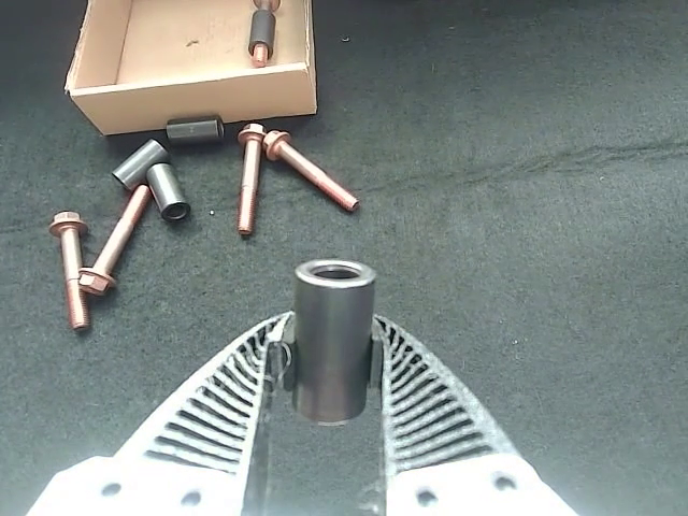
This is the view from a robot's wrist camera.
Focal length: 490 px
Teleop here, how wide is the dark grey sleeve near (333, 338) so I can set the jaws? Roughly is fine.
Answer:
2 cm
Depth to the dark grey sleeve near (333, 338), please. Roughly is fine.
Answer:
12 cm
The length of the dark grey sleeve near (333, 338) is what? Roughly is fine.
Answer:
4 cm
